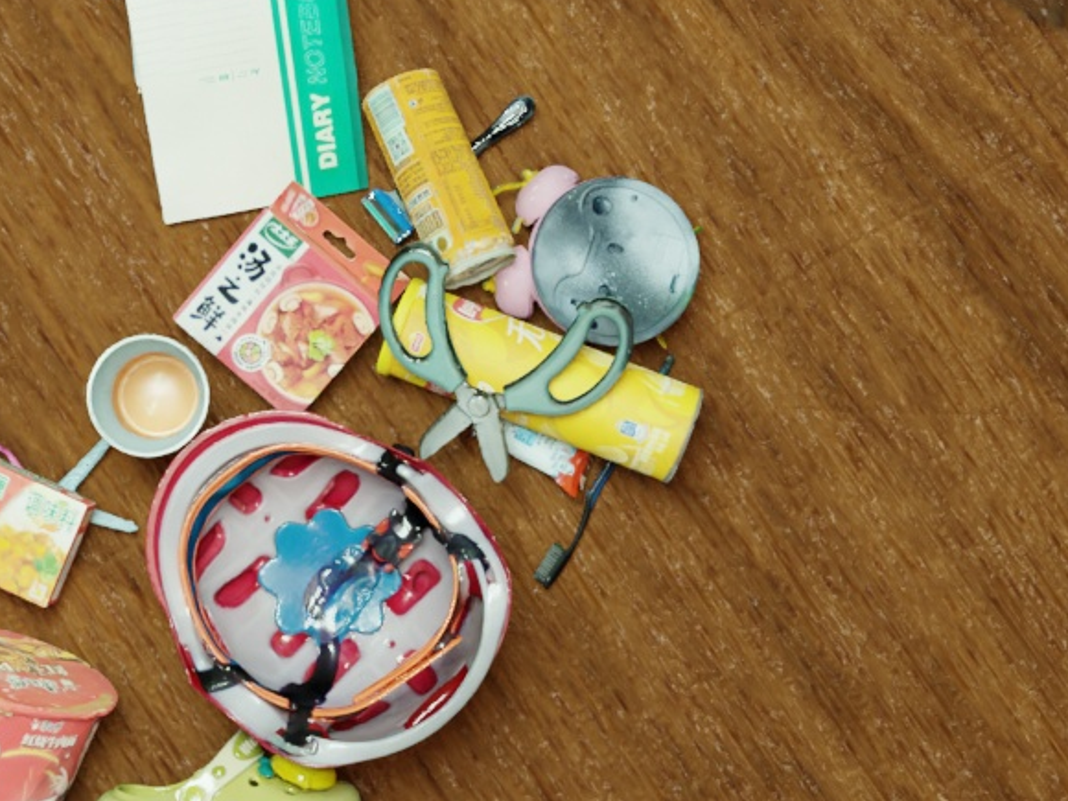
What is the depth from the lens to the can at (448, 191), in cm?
116.2
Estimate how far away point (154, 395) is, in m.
1.101
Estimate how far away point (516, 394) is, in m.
1.103
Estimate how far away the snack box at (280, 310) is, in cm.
117.6
